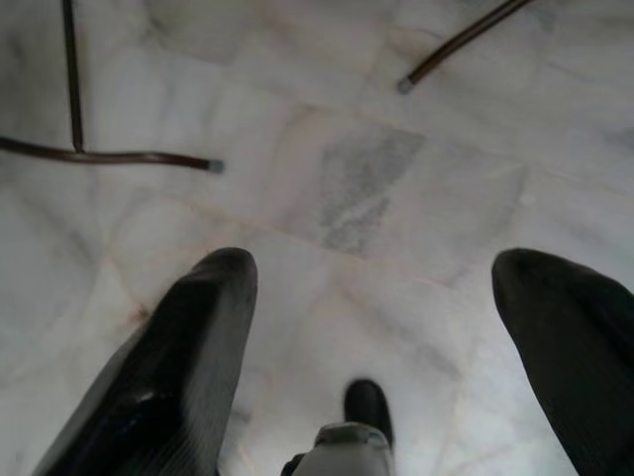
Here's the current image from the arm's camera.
Question: Quick one: depth of pixel (x=292, y=314)?
[1] 0.686 meters
[2] 1.415 meters
[3] 0.332 meters
Answer: [1]

Question: Let me know the depth of pixel (x=490, y=399).
[1] 1.334 meters
[2] 0.608 meters
Answer: [2]

Question: Distance from camera: which is greater, pixel (x=107, y=141) or pixel (x=505, y=162)?
[1] pixel (x=505, y=162)
[2] pixel (x=107, y=141)
Answer: [2]

Question: closest to cam between pixel (x=252, y=19) and pixel (x=297, y=377)?
[1] pixel (x=297, y=377)
[2] pixel (x=252, y=19)
Answer: [1]

